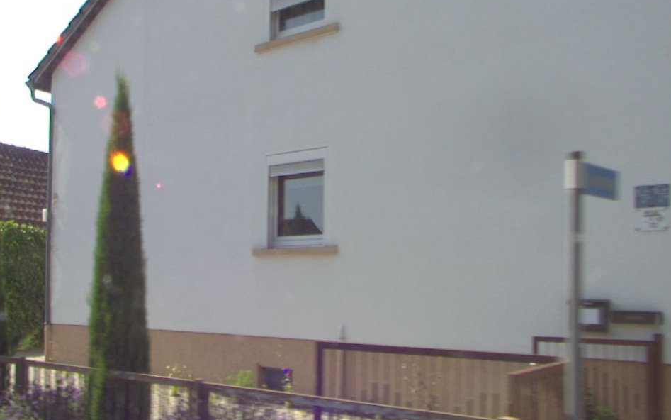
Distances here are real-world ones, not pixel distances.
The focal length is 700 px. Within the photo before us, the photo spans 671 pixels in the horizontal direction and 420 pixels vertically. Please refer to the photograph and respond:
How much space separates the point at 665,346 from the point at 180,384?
588cm

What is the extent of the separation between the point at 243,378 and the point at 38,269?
394 inches

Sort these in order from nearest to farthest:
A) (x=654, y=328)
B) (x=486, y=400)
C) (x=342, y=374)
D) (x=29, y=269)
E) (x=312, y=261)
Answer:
(x=654, y=328), (x=486, y=400), (x=342, y=374), (x=312, y=261), (x=29, y=269)

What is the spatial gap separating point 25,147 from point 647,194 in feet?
58.6

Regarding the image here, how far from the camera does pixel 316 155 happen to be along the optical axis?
9057mm

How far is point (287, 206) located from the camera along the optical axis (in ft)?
31.5

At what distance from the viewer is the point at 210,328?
9.74 meters

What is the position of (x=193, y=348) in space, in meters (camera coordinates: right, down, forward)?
(-2.07, 1.93, 9.85)

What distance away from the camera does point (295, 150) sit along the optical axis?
9214mm

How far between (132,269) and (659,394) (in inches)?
190

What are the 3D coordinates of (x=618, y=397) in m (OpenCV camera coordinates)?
(2.61, 1.71, 6.97)

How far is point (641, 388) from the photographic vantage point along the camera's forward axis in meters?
6.88

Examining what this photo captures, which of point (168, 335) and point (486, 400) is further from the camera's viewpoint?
point (168, 335)

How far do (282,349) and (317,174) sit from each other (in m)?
2.32

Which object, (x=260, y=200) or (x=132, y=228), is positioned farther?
(x=260, y=200)

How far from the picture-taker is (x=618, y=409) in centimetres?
694

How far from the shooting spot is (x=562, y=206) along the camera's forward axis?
7445mm

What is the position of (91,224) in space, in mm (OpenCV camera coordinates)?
(-4140, 213, 11325)

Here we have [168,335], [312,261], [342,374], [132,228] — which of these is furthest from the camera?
[168,335]

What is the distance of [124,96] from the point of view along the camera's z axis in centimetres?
529

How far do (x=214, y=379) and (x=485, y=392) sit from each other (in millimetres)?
3843

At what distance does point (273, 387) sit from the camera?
921 centimetres

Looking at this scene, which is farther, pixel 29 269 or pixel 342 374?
pixel 29 269
